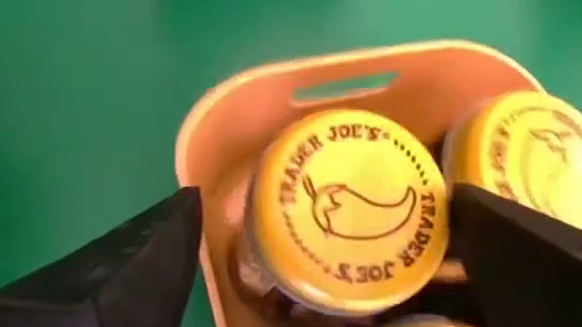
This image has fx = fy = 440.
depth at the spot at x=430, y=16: 27.5 cm
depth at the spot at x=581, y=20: 30.9 cm
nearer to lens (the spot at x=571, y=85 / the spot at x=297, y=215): the spot at x=297, y=215
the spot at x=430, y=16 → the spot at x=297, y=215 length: 22.3 cm
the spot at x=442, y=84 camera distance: 18.4 cm
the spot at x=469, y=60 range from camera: 17.1 cm
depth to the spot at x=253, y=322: 19.1 cm
